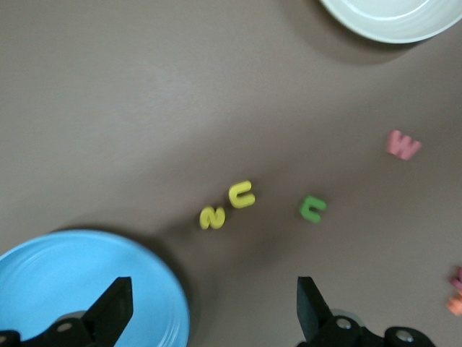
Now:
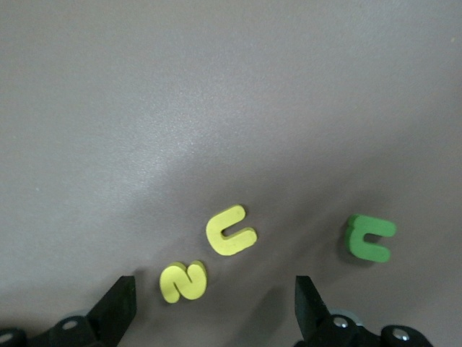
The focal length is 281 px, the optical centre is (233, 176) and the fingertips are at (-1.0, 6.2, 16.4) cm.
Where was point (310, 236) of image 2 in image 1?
[283, 203]
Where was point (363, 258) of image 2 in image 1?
[307, 219]
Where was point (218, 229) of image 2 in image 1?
[235, 193]
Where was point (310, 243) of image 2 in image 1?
[282, 207]
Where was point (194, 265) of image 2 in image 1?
[219, 210]
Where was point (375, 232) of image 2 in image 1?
[315, 206]
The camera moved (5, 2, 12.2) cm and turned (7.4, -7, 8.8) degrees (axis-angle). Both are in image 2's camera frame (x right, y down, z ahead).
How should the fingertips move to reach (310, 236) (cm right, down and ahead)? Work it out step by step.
Match in image 1: (283, 203)
Lens distortion: small
With the camera's turn undone = (283, 203) rotated by (-7.4, 7, -8.8) degrees = (327, 230)
Shift in x = 327 - 310 = 17 px
Pixels from centre = 327 - 233 = 94 px
Depth = (focal length · move right - pixels from centre · move ahead) / shift = (281 · 5 - 94 · 12.2) / 17 = (1405 - 1146.8) / 17 = 258.2 / 17 = 15.2 cm
Right of the camera = (x - centre x) · depth / focal length = (310 - 233) · 15.2 / 281 = 4.2 cm
Down from the camera = (y - centre y) · depth / focal length = (236 - 176) · 15.2 / 281 = 3.2 cm
Offset = (right, down, depth) - fingertips = (4.2, 3.2, 15.2) - (-1.0, 6.2, 16.4) = (5.2, -3.0, -1.2) cm
Between the fingers? no
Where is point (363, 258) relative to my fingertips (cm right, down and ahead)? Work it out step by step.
Match in image 1: (307, 219)
Lens distortion: small, but the point shifts too little to triangulate reliably
Depth by eye ≈ 15.2 cm
Right of the camera = (x - centre x) · depth / focal length = (363 - 233) · 15.2 / 281 = 7.0 cm
Down from the camera = (y - centre y) · depth / focal length = (258 - 176) · 15.2 / 281 = 4.4 cm
Offset = (right, down, depth) - fingertips = (7.0, 4.4, 15.2) - (-1.0, 6.2, 16.4) = (8.0, -1.8, -1.2) cm
Between the fingers? no
